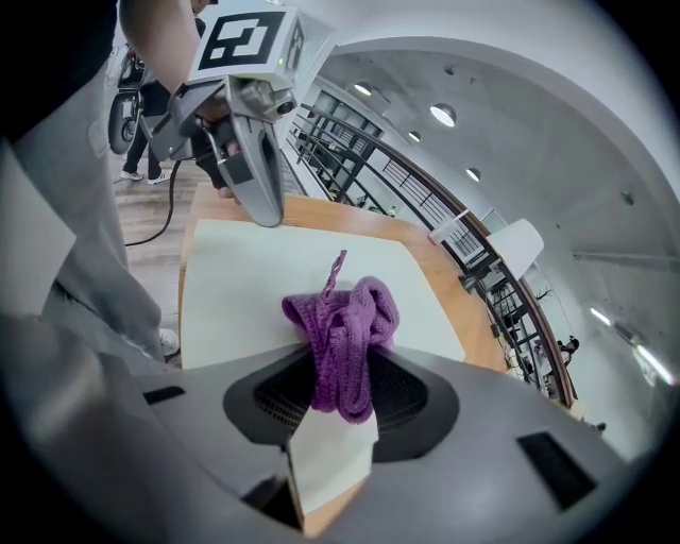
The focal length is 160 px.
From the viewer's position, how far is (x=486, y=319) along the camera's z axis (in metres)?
0.532

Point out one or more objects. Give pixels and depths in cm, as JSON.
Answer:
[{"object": "purple cloth", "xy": [341, 323], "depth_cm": 10.2}]

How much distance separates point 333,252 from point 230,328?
13.1 cm

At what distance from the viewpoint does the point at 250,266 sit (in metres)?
0.124

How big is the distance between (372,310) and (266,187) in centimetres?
13.4

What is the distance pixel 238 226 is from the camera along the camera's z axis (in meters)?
0.139

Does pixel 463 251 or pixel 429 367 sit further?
pixel 463 251

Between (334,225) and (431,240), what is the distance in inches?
22.17

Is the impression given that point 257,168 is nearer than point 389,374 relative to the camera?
No

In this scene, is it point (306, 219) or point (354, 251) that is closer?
point (354, 251)

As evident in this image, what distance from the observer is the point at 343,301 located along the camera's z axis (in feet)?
0.381

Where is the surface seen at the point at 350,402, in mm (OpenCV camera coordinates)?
(5, 85, 84)

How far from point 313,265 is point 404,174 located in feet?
21.644

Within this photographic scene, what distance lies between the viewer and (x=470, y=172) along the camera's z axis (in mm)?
3696

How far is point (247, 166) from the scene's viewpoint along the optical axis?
0.103 m

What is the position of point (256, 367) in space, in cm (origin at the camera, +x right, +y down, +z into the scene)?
(-4.2, 4.9, 6.7)

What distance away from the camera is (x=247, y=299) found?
0.109 m

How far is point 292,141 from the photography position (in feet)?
8.843
